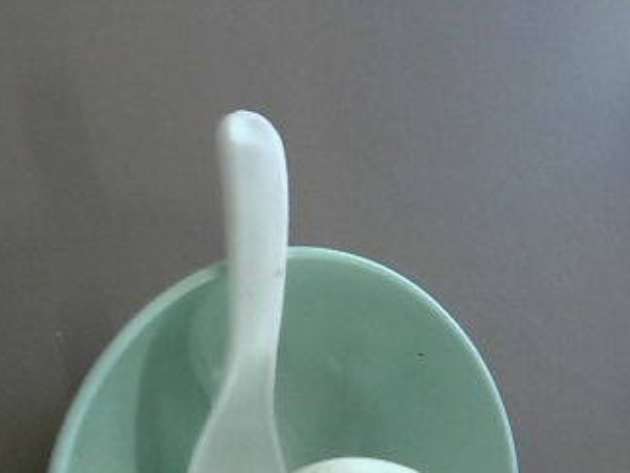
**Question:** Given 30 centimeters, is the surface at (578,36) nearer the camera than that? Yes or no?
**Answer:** no

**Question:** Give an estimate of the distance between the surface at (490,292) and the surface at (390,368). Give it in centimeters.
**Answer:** approximately 8.0 centimeters

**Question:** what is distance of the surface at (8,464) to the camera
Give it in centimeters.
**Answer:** approximately 25.3 centimeters

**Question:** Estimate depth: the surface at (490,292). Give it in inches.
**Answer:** approximately 13.5 inches

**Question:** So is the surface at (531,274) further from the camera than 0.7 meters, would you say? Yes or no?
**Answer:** no

